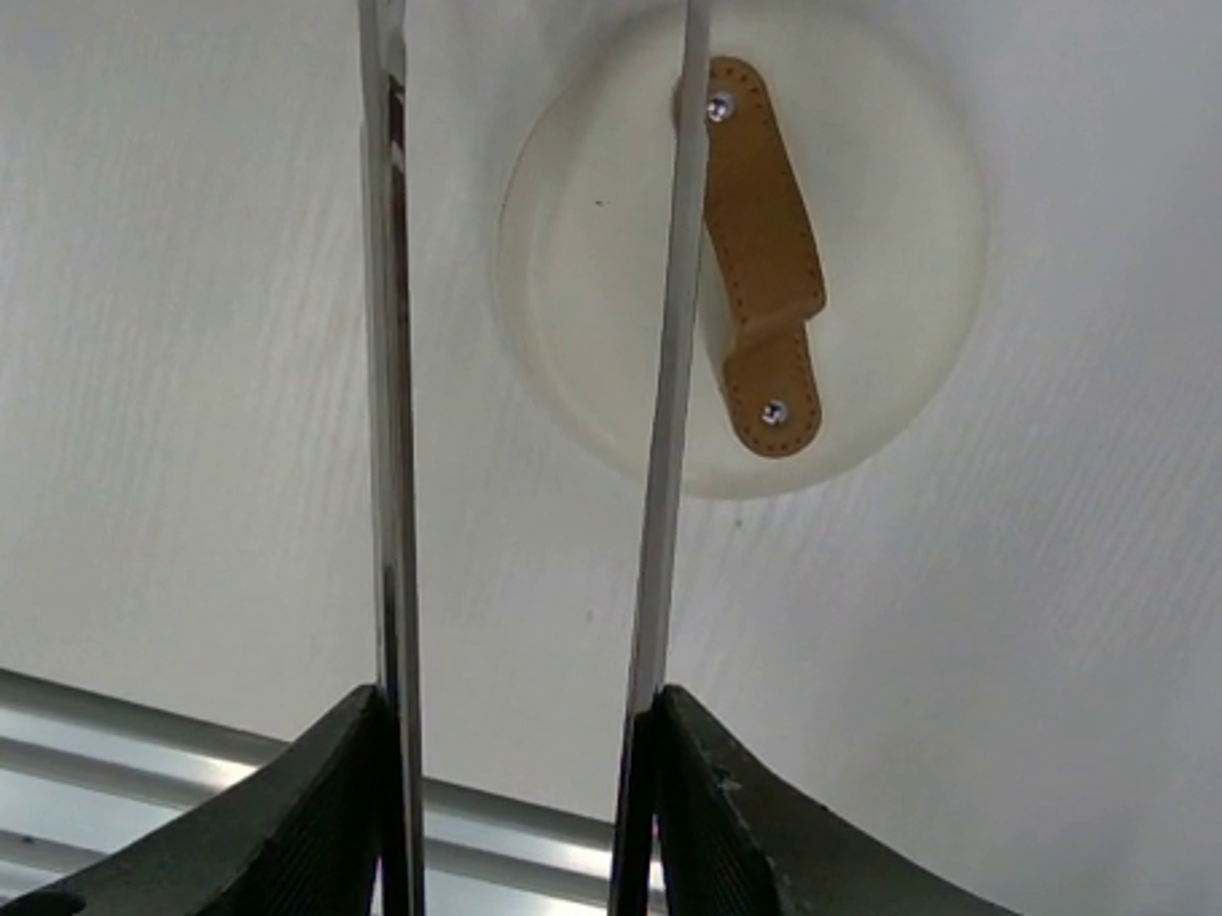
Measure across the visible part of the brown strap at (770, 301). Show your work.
Real span ≈ 8.1 cm
Endpoints: (744, 62), (787, 455)
Span in the image = √((787 − 744)² + (455 − 62)²) = 395 px
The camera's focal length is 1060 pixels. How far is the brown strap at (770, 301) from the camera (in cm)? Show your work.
Distance = focal length × real span ÷ span in the image = 1060 × 8.1 ÷ 395 = 21.7 cm
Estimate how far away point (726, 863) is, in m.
0.091
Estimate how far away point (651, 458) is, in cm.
24.1
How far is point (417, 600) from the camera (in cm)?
27.2
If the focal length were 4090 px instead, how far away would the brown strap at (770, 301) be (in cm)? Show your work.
Distance = focal length × real span ÷ span in the image = 4090 × 8.1 ÷ 395 = 83.9 cm
